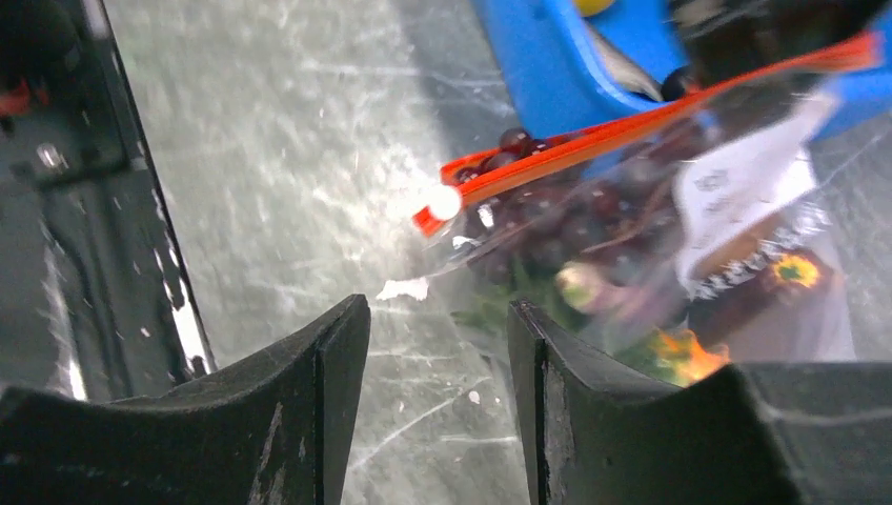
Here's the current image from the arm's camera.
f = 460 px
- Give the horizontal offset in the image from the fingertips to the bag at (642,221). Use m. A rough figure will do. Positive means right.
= +0.08
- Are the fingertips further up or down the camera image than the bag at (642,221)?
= down
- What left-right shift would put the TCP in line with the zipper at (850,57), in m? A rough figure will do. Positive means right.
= +0.14
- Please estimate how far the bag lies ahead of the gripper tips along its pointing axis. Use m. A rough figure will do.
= 0.05
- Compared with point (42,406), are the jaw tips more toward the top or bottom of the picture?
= top
